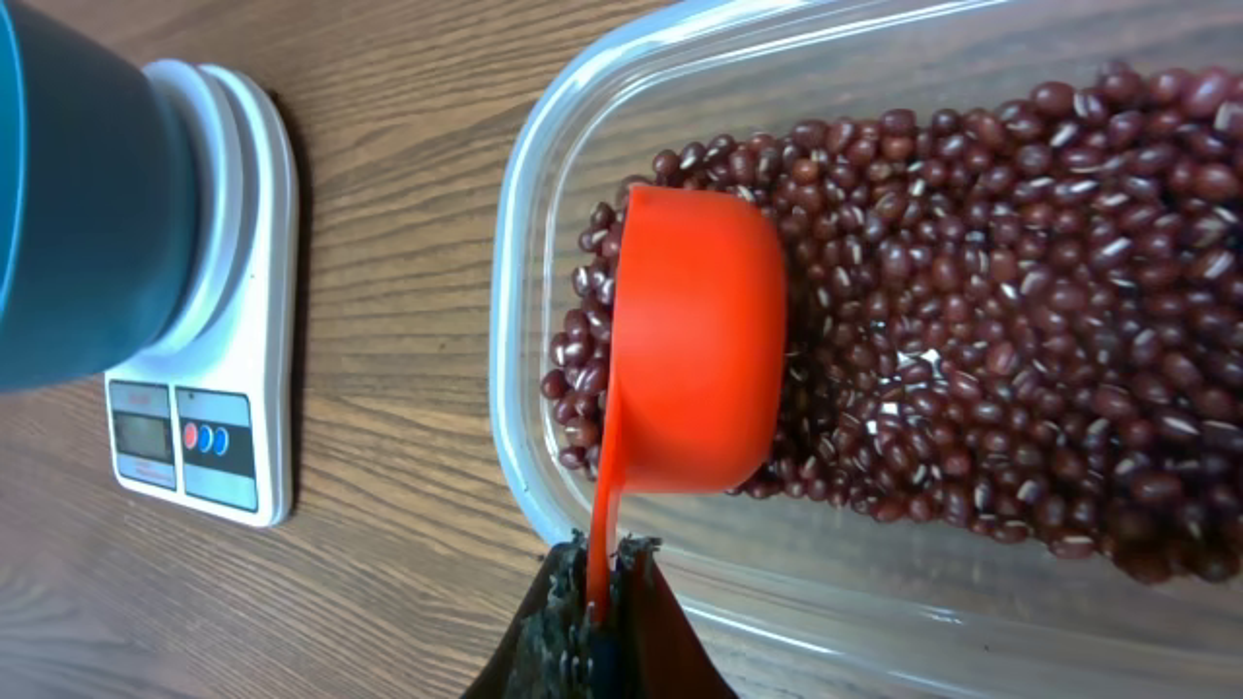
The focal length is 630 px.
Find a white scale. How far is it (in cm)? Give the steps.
Pixel: (197, 395)
Endpoints: (197, 508), (205, 66)
Apparent size = √((205 − 197)² + (508 − 66)²) = 442 px
True size ≈ 21.3 cm
Distance = focal length × true size / apparent size = 630 × 21.3 / 442 = 30.4 cm
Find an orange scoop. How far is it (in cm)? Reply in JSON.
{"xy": [702, 268], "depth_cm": 11.3}
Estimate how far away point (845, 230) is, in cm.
14.5
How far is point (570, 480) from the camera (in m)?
0.14
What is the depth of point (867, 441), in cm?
14.9
